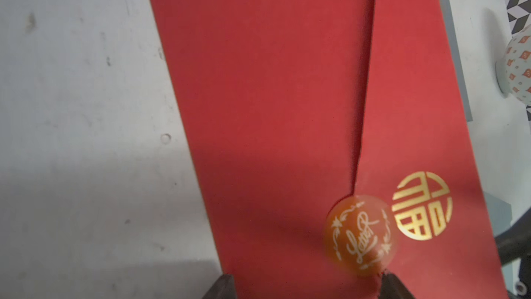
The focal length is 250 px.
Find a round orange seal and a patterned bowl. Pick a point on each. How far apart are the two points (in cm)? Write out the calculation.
Round orange seal: pixel (361, 242), depth ≈ 9.9 cm
Patterned bowl: pixel (528, 74), depth ≈ 32.8 cm
Gap in the image plane ≈ 30.3 cm
Depth gap = 32.8 − 9.9 = 22.9 cm
Total distance = √(gap in the image plane² + depth gap²) = √(30.3² + 22.9²) = 38.0 cm
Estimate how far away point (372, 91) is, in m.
0.102
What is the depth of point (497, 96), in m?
0.370
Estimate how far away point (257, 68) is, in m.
0.101
